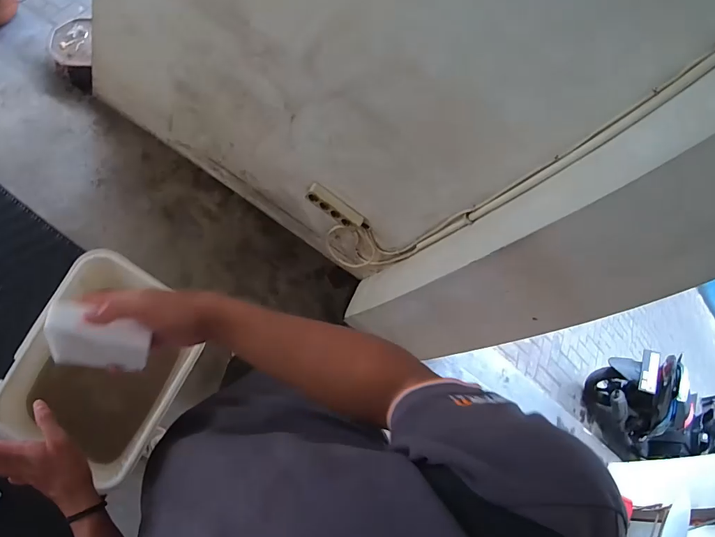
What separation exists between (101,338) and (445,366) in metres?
1.732

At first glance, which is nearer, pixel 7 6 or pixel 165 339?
pixel 165 339

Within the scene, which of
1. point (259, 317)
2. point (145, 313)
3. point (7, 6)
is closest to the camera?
point (145, 313)

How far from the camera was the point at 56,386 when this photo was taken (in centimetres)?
53.3

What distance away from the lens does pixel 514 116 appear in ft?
2.961

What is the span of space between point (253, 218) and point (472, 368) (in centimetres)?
132.4

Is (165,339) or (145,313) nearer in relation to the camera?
(145,313)

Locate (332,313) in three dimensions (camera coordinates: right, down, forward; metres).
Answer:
(-0.095, 0.173, 1.670)

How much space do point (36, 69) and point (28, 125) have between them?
0.318 meters

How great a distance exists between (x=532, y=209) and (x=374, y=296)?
2.436 ft

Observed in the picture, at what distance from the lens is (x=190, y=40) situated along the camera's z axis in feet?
3.414

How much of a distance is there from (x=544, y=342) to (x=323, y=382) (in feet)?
9.211

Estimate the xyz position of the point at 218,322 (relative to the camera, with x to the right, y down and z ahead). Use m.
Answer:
(-0.129, 0.051, 0.390)

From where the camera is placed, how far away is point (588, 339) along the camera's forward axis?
3221 millimetres

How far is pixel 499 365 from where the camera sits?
2312mm

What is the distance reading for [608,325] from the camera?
3491 mm

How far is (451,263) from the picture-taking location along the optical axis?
3.823 feet

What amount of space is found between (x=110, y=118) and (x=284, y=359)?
1.589m

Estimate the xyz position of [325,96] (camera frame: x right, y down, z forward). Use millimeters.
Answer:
(-69, -446, 1066)

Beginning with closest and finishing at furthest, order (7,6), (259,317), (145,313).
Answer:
(145,313) < (259,317) < (7,6)

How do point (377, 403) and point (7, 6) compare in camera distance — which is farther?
point (7, 6)

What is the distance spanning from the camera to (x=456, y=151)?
106.7 cm

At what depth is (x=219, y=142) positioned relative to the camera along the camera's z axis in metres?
1.406
